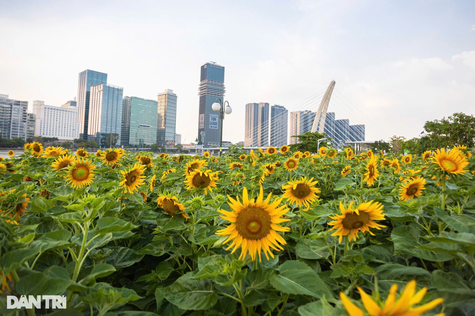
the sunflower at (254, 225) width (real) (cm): 18.2
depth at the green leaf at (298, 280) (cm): 64.7
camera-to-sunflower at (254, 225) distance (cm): 74.1
